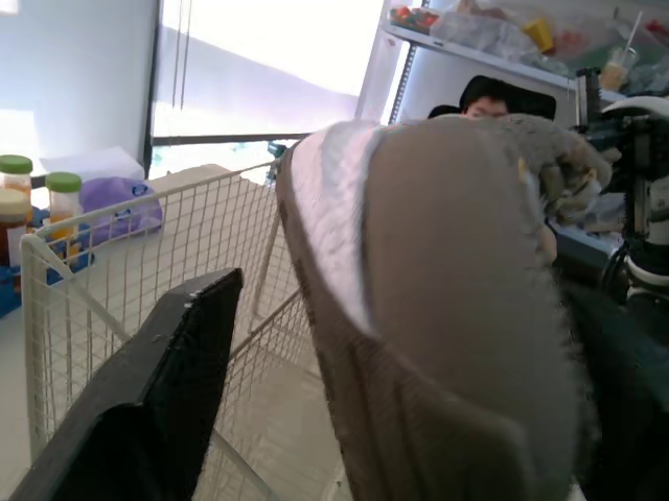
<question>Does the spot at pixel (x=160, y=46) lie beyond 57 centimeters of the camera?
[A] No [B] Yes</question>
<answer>[B] Yes</answer>
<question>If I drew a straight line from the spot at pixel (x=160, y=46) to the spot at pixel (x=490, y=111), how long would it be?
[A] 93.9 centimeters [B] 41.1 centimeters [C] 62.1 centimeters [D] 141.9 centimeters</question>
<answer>[A] 93.9 centimeters</answer>
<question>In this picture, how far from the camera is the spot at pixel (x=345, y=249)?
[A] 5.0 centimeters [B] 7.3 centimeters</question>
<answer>[B] 7.3 centimeters</answer>
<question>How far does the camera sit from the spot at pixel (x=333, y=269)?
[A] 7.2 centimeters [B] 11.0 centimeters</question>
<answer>[A] 7.2 centimeters</answer>
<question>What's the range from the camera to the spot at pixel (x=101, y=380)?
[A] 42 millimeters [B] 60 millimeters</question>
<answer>[B] 60 millimeters</answer>
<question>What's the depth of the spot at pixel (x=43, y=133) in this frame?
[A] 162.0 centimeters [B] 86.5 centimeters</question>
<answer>[B] 86.5 centimeters</answer>
